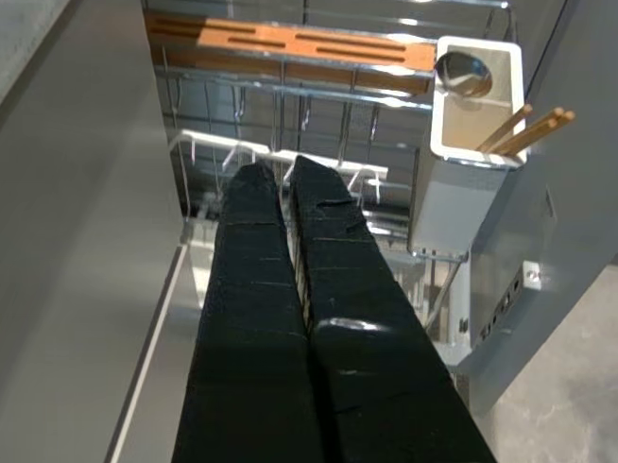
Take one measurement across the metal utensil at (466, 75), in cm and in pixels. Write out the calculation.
Actual size ≈ 5.3 cm
Endpoints: (435, 65), (491, 84)
Size in the image = sqrt((491 - 435)^2 + (84 - 65)^2) = 59 px
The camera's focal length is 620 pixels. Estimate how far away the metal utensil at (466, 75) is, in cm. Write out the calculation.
Distance = focal length * actual size / size in the image = 620 * 5.3 / 59 = 55.7 cm
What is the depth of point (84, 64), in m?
0.345
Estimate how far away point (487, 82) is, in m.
0.555
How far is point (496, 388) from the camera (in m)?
0.787
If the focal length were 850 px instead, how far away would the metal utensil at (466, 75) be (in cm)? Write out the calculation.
Distance = focal length * actual size / size in the image = 850 * 5.3 / 59 = 76.4 cm
